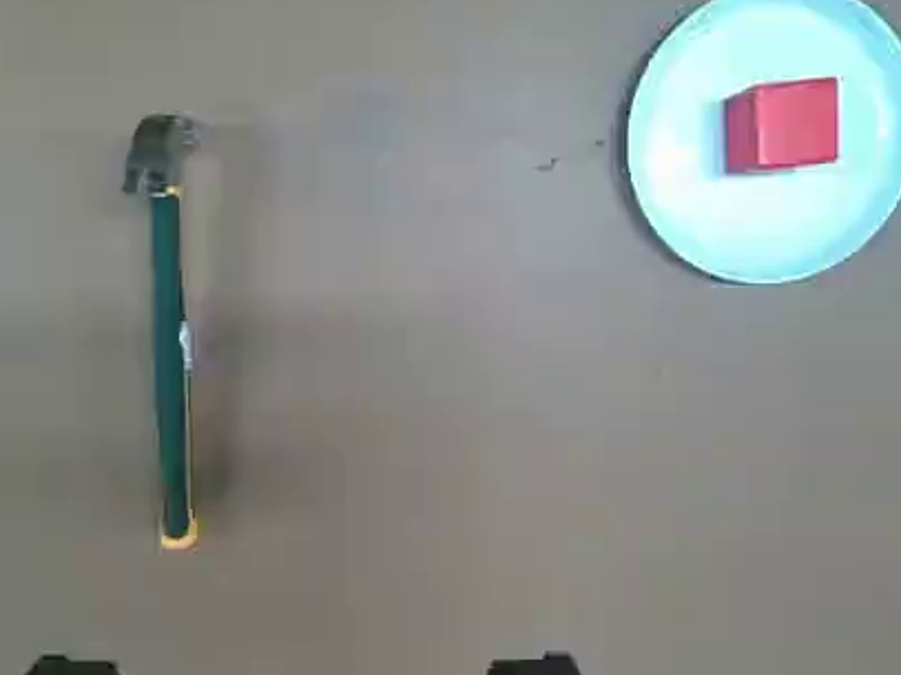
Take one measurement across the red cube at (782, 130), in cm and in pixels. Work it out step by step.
Physical size ≈ 4.9 cm
Edges: (777, 82), (786, 166)
Size in the image = √((786 − 777)² + (166 − 82)²) = 84 px
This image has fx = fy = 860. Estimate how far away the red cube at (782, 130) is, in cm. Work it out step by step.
Depth = focal length × physical size / size in the image = 860 × 4.9 / 84 = 50.2 cm
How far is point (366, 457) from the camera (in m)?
0.597
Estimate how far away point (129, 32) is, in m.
0.551
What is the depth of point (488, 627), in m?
0.618
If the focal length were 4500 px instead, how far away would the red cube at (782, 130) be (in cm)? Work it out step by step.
Depth = focal length × physical size / size in the image = 4500 × 4.9 / 84 = 262.5 cm
